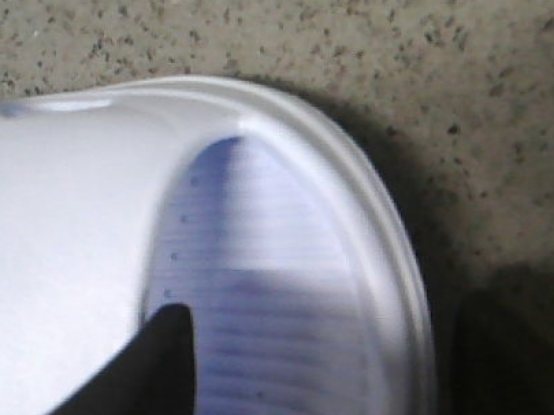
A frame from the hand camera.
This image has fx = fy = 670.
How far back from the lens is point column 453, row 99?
It's roughly 14.2 centimetres from the lens.

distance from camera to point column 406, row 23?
Looks like 14.9 centimetres.

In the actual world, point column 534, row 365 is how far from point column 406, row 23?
I'd say 8.8 centimetres.

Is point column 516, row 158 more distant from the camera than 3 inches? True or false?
true

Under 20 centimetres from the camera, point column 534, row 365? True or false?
true

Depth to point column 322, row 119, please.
Maybe 14.5 centimetres.

